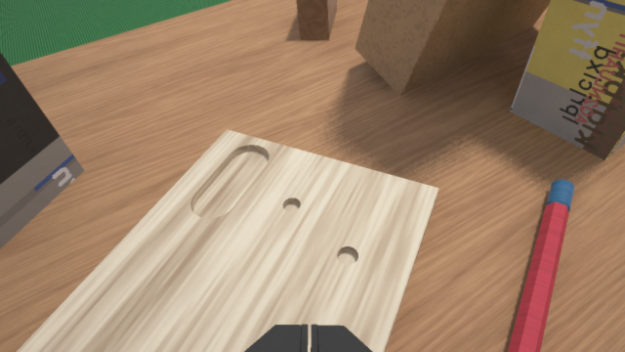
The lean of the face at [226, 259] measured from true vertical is 90 degrees.
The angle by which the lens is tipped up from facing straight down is 44 degrees.
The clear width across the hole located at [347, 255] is 0.8 centimeters.
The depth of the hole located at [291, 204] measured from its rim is 0.4 centimeters.
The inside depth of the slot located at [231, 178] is 0.4 centimeters.
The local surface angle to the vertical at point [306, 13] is 0 degrees.
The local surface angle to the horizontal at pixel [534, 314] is 0 degrees.
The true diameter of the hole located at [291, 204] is 0.8 centimeters.
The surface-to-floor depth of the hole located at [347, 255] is 0.4 centimeters.
